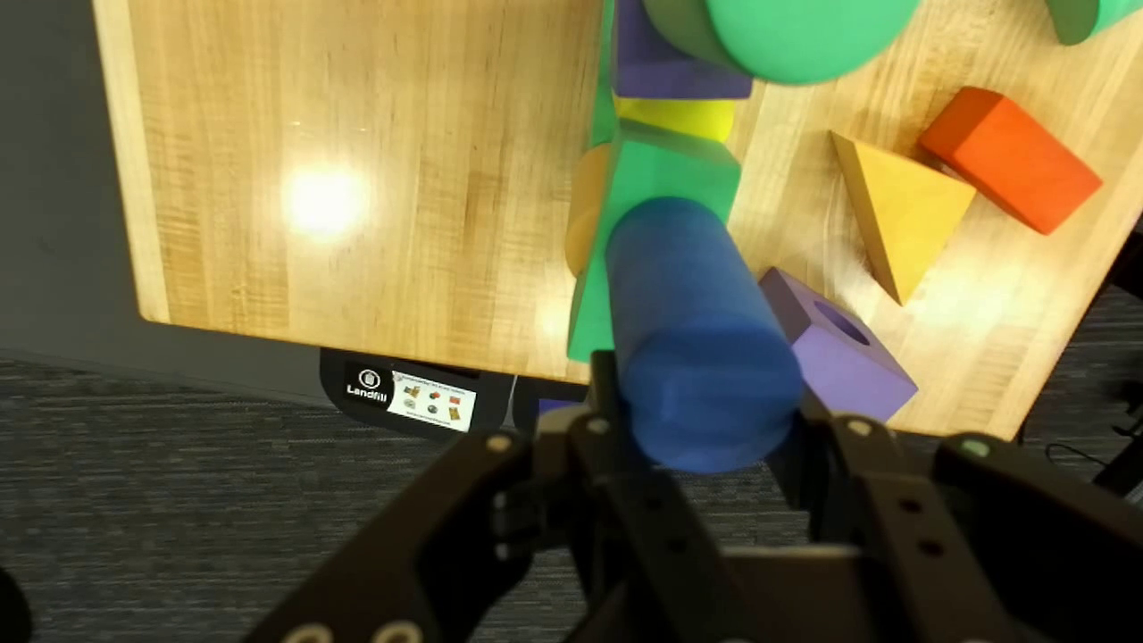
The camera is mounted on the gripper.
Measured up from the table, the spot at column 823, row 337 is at 0.078 m.
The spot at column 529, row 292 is 0.000 m above the table.
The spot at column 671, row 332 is 0.261 m above the table.
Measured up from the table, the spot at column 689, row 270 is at 0.237 m.
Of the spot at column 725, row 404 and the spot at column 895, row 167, the spot at column 725, row 404 is higher.
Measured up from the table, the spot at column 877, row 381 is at 0.078 m.
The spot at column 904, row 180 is 0.041 m above the table.
